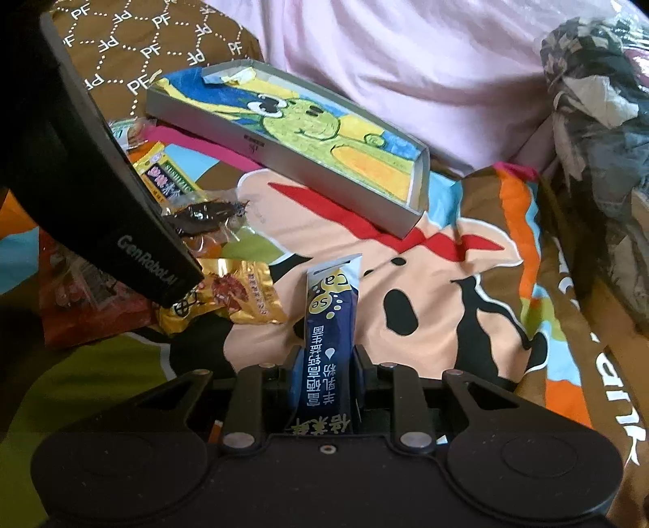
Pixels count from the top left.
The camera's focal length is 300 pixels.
How big is the depth gap between the empty grey tray at (284, 156) and the blue sachet at (331, 325) (cm)? Just the number.
=> 12.7
Please tell me the depth of the point at (362, 227) as seen from the camera. Answer in cm. Just the number.
=> 30.3
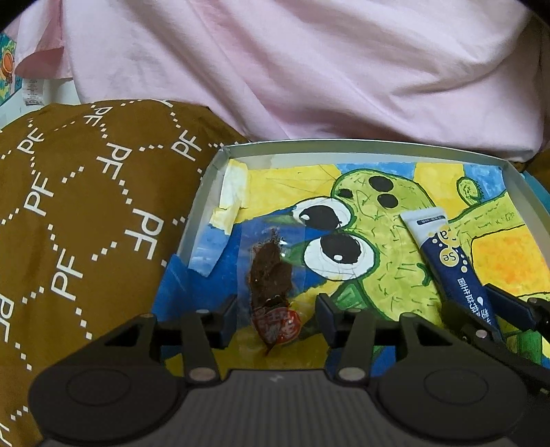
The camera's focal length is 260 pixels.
How big is the depth gap between the shallow grey-rimmed tray at (344, 143) and the sachet at (447, 254) (cm)? Just the number.
=> 7.8
Please tell me the depth of the red label at (283, 325) as seen from the camera. Answer in cm. Just the number.
=> 14.9
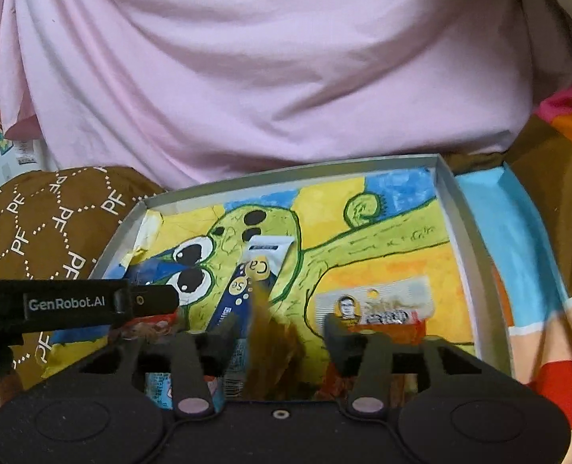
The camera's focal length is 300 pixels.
How big is the depth gap between the blue-and-white packet at (254, 273) and the small portrait at (347, 308) (cm)? Just the number.
=> 3.9
Please tell me the depth of the shallow grey box at (456, 221) as seen from the camera. Answer in cm. Just the number.
=> 21.0
